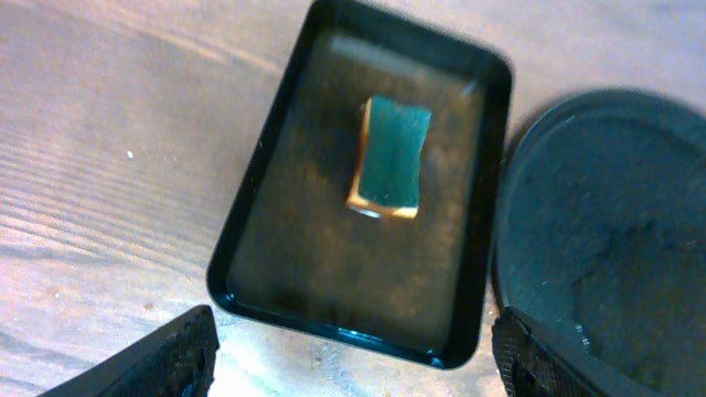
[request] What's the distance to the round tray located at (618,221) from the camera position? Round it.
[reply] Estimated at 34 centimetres.
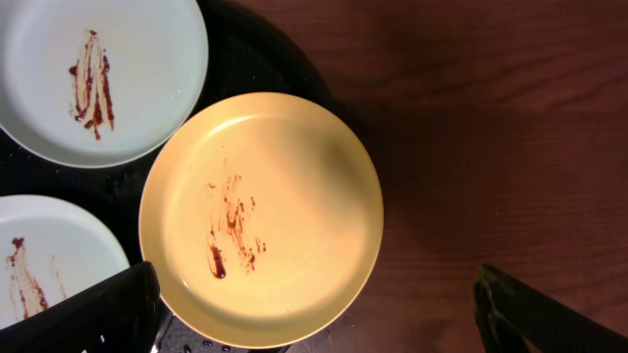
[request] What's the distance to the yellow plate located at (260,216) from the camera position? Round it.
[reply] Estimated at 26 centimetres.
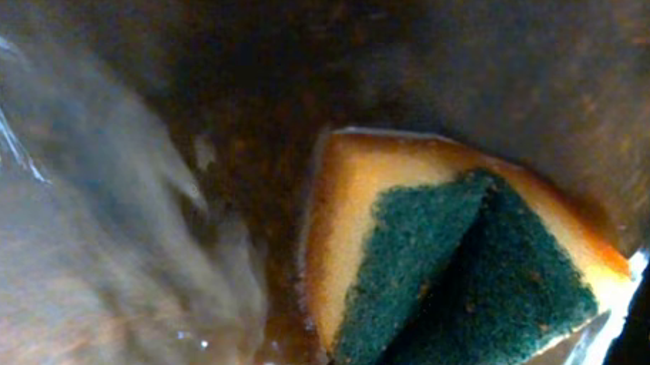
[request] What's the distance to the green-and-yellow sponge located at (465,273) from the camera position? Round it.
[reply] Estimated at 7 centimetres.
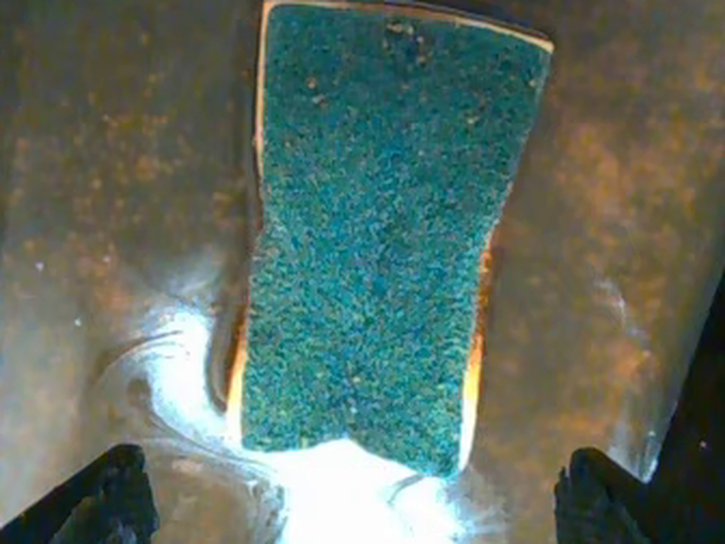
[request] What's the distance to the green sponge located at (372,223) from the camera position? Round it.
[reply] Estimated at 13 centimetres.
